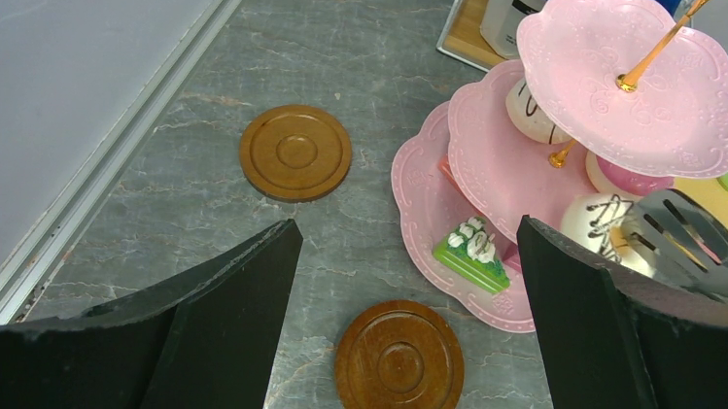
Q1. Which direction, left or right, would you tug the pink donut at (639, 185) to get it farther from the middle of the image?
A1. right

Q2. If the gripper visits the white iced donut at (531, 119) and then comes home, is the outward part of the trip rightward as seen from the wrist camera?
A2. yes

